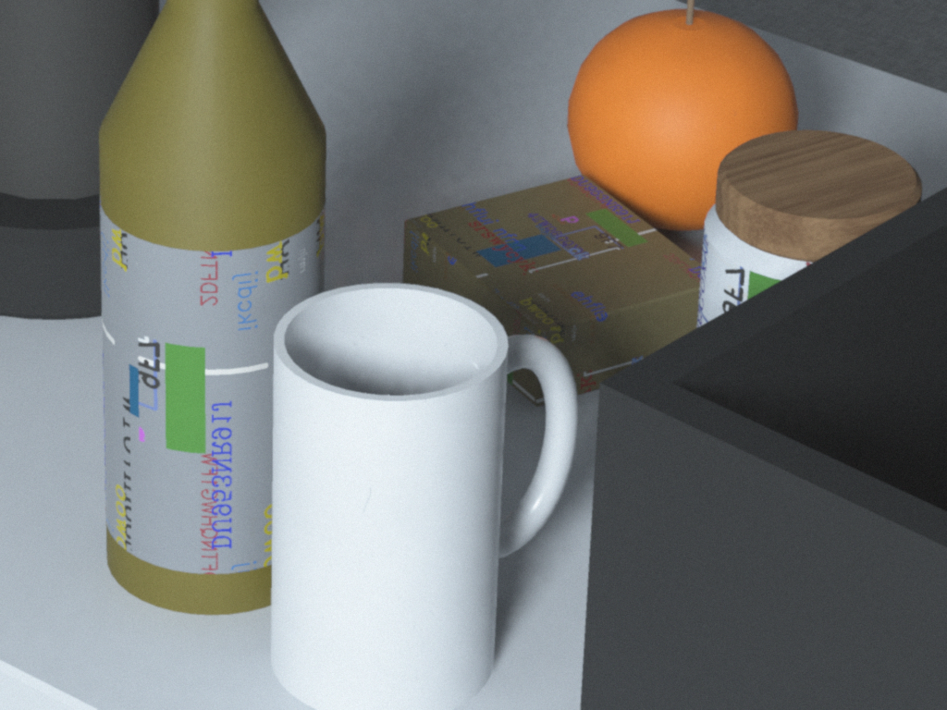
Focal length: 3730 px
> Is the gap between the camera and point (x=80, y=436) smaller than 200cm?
Yes
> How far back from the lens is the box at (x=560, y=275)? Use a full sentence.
In camera coordinates, the box at (x=560, y=275) has a depth of 125.3cm.
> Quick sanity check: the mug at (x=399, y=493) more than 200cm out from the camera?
No
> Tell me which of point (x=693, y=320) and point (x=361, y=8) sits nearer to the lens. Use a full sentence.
Between point (x=693, y=320) and point (x=361, y=8), the lens is nearest to point (x=693, y=320).
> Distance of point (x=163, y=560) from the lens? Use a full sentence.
The distance from the camera to point (x=163, y=560) is 111.9cm.
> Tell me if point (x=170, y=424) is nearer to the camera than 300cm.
Yes
